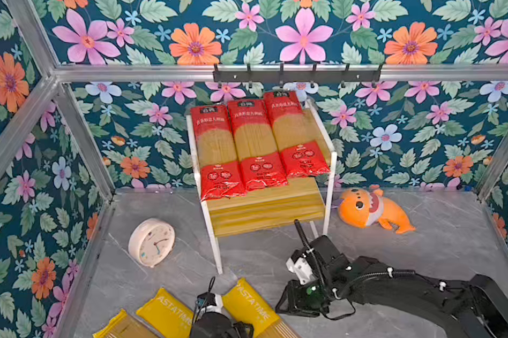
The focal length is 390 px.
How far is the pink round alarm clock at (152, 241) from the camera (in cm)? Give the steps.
Physical size ≈ 12.7 cm
Endpoints: (139, 262), (165, 220)
Size in the image = √((165 − 139)² + (262 − 220)²) = 49 px
Distance from the camera = focal length × physical size / size in the image = 390 × 12.7 / 49 = 101.1 cm
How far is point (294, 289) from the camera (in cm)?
82.7
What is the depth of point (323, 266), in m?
0.750
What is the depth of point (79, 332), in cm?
94.5
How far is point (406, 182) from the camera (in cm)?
125.2
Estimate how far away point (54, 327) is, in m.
1.003
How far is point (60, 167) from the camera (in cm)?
103.4
